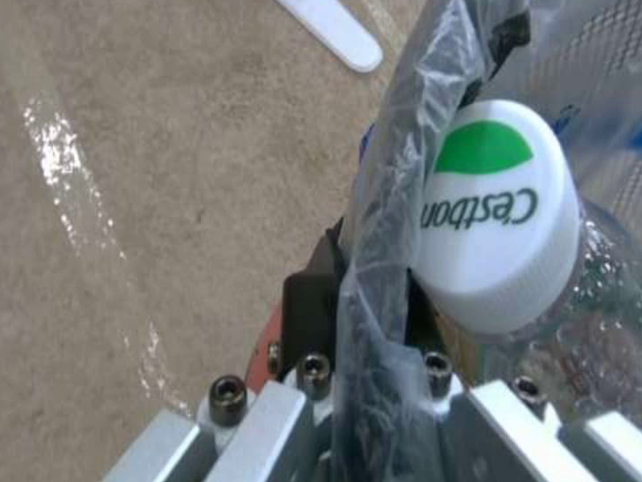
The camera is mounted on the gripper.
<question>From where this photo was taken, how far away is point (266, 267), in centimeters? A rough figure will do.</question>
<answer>49 cm.</answer>
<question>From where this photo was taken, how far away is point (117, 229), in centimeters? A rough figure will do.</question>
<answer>44 cm.</answer>
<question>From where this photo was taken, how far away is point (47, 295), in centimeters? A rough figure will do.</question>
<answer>39 cm.</answer>
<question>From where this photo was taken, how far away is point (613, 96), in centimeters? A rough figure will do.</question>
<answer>17 cm.</answer>
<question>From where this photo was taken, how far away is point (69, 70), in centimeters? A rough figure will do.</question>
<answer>49 cm.</answer>
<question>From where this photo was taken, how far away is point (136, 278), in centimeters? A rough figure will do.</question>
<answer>43 cm.</answer>
